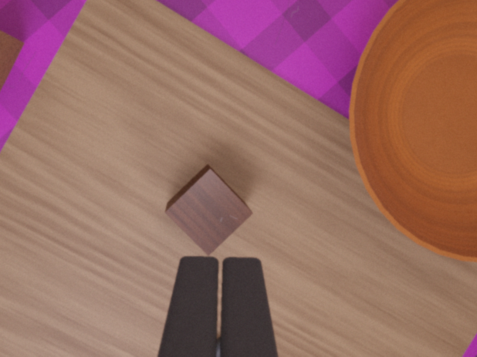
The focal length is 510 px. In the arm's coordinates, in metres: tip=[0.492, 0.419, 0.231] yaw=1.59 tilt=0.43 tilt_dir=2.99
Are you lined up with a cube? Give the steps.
Cube: at (208, 210)
Spot straight below the gripper: (198, 183)
Gap right in the picture ≈ 0.006 m
Gap up in the picture ≈ -0.017 m
Picture right, in the arm's axes = (cos(yaw), sin(yaw)) = (cos(1.59), sin(1.59)) = (-0.019, 1.000)
Picture up, in the arm's axes = (-sin(yaw), cos(yaw)) = (-1.000, -0.019)
Move = gap right × picture right + gap up × picture up = 0.006 × (-0.019, 1.000) + (-0.017) × (-1.000, -0.019) = (0.017, 0.006) m
Goal = tip + move = (0.492, 0.419) + (0.017, 0.006) = (0.509, 0.425) m
Length of the move = √(0.017² + 0.006²) = 0.018 m
Lined up (within 0.02 m)? 0.018 < 0.02, so yes
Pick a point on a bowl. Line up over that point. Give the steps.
Bowl: at (463, 119)
Spot straight below the gripper: (198, 183)
Gap right in the picture ≈ 0.184 m
Gap up in the picture ≈ 0.042 m
Picture right, in the arm's axes = (cos(yaw), sin(yaw)) = (cos(1.59), sin(1.59)) = (-0.019, 1.000)
Picture up, in the arm's axes = (-sin(yaw), cos(yaw)) = (-1.000, -0.019)
Move = gap right × picture right + gap up × picture up = 0.184 × (-0.019, 1.000) + 0.042 × (-1.000, -0.019) = (-0.045, 0.183) m
Goal = tip + move = (0.492, 0.419) + (-0.045, 0.183) = (0.447, 0.602) m
Length of the move = √((-0.045)² + 0.183²) = 0.188 m
Lined up before moving (within 0.02 m)? 0.188 ≥ 0.02, so no
